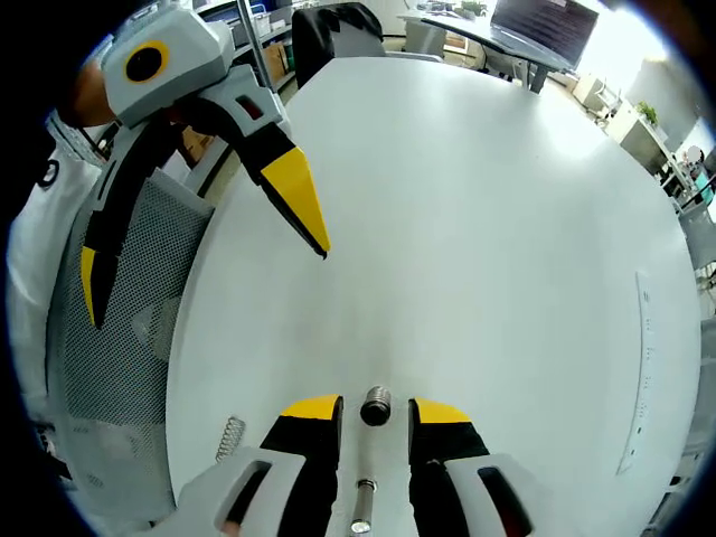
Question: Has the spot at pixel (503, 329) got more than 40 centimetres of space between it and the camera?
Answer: no

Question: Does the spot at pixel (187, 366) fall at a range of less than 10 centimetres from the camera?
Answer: no

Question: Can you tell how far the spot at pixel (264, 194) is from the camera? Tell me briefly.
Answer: The camera is 22.3 centimetres from the spot at pixel (264, 194).

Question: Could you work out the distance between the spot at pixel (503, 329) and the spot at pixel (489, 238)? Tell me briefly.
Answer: Looks like 8.3 centimetres.

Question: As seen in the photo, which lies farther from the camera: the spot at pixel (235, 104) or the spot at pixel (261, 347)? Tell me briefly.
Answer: The spot at pixel (261, 347), by depth.

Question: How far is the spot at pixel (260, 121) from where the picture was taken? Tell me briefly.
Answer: I'd estimate 8.3 centimetres.

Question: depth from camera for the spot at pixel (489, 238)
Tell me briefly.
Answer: The spot at pixel (489, 238) sits about 19.6 centimetres away.

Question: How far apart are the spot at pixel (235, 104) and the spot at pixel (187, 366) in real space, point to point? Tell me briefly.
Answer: Roughly 22.2 centimetres.

